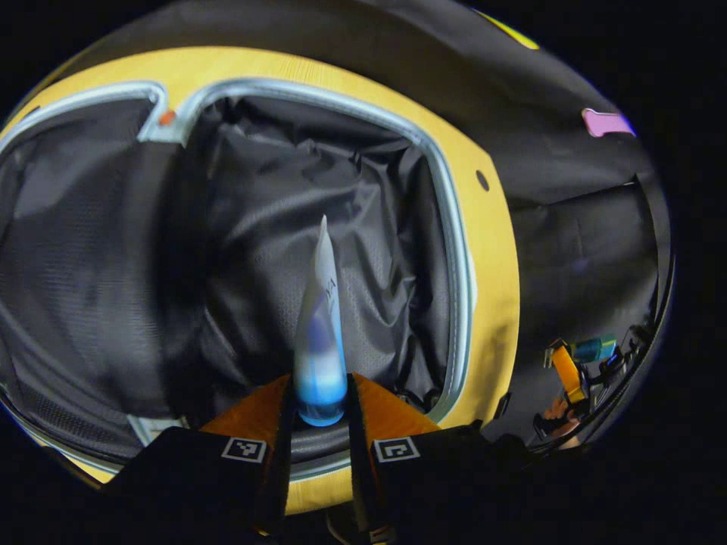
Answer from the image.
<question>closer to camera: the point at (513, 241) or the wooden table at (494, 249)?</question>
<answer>wooden table at (494, 249)</answer>
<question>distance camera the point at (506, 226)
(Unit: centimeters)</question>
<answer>49.2</answer>
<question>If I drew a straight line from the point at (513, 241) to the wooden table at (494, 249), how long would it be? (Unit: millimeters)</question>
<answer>147</answer>
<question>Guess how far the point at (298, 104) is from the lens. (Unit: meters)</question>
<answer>0.154</answer>
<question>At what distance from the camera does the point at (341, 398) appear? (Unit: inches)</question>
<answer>4.2</answer>
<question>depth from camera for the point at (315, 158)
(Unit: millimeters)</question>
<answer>210</answer>
